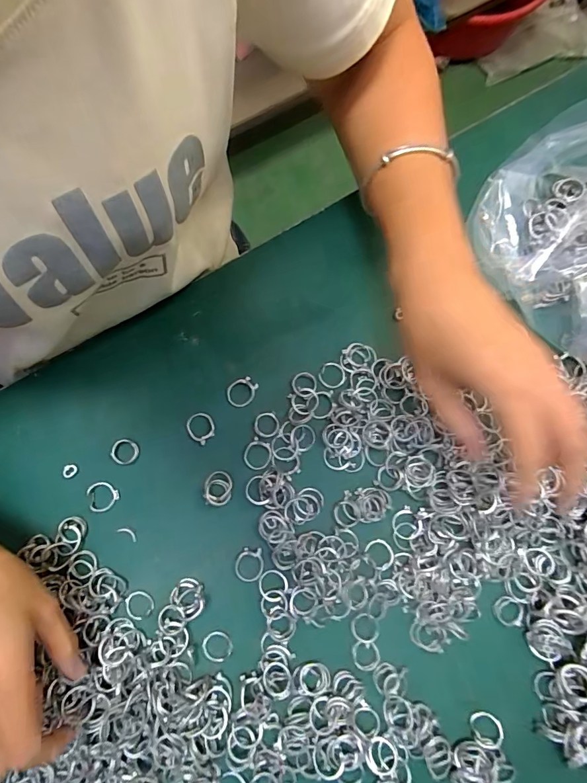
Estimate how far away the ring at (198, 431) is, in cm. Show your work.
Edges: (201, 412), (201, 446)
True size ≈ 2.7 cm
Apparent size = 446 − 412 = 34 px
Focal length ≈ 420 px
Distance from the camera = focal length × true size ÷ apparent size = 420 × 2.7 ÷ 34 = 33.4 cm
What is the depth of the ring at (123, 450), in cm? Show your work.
Edges: (110, 452), (140, 452)
True size ≈ 2.4 cm
Apparent size = 140 − 110 = 30 px
Distance from the camera = focal length × true size ÷ apparent size = 420 × 2.4 ÷ 30 = 33.6 cm
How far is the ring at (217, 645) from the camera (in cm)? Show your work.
Edges: (217, 630), (217, 663)
True size ≈ 2.4 cm
Apparent size = 663 − 630 = 33 px
Distance from the camera = focal length × true size ÷ apparent size = 420 × 2.4 ÷ 33 = 30.5 cm
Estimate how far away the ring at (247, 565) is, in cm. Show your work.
Edges: (248, 547), (248, 583)
True size ≈ 2.7 cm
Apparent size = 583 − 547 = 36 px
Distance from the camera = focal length × true size ÷ apparent size = 420 × 2.7 ÷ 36 = 31.5 cm
